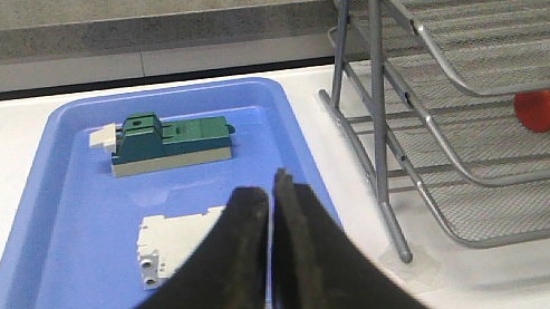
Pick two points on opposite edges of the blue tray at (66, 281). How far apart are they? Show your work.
Physical size ≈ 29.1 cm
Opposite edges: (3, 254), (295, 119)
Size in the image = √((295 - 3)² + (254 - 119)²) = 322 px
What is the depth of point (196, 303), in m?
0.074
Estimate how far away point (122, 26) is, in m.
0.676
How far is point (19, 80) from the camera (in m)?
0.701
